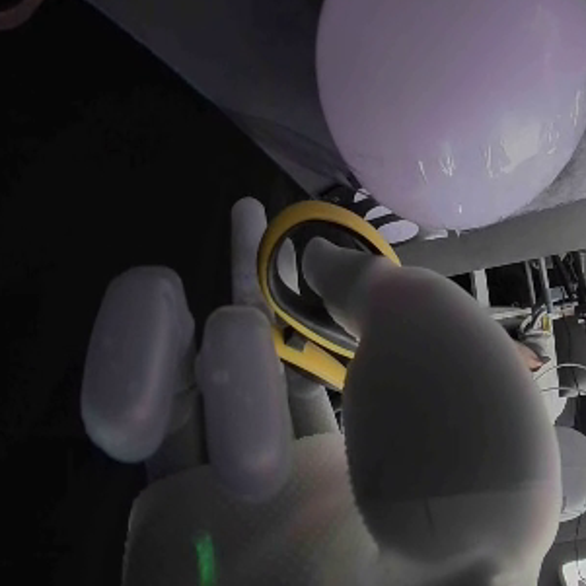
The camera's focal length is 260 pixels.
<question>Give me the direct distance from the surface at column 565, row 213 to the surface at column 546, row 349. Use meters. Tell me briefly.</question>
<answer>Approximately 1.290 metres.</answer>
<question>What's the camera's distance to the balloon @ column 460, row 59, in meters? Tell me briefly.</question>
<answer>It's roughly 0.069 metres from the lens.</answer>
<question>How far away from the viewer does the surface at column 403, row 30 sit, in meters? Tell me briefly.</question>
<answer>Estimated at 0.077 metres.</answer>
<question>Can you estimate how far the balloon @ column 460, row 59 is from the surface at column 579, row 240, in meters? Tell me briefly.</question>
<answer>Straight line: 0.653 metres.</answer>
